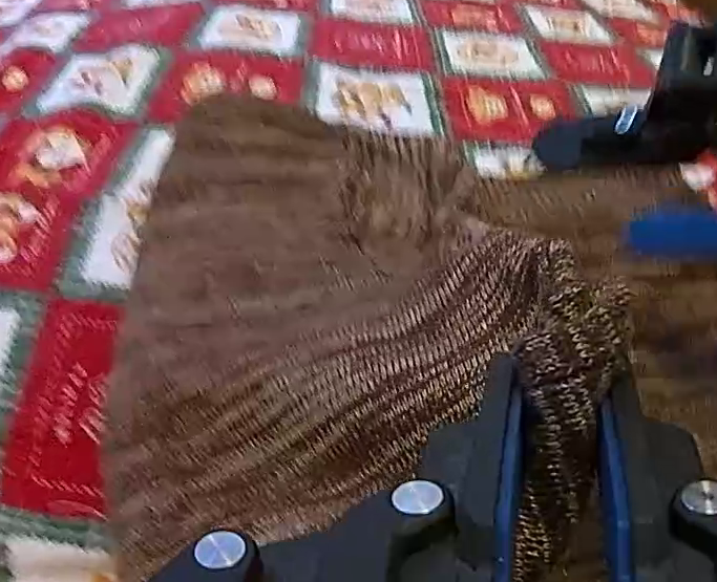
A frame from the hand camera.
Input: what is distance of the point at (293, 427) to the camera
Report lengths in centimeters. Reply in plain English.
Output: The point at (293, 427) sits 17.4 centimeters from the camera.
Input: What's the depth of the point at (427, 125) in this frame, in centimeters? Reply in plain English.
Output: The point at (427, 125) lies at roughly 39.3 centimeters from the camera.
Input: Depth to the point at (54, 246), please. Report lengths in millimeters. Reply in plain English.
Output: The point at (54, 246) lies at roughly 281 millimeters from the camera.
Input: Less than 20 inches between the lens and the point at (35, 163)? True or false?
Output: True.
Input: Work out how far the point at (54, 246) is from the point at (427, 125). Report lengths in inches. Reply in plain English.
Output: The point at (427, 125) lies at a distance from the point at (54, 246) of about 9.3 inches.
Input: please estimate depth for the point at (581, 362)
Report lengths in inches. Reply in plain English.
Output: The point at (581, 362) has a depth from the camera of 4.3 inches.
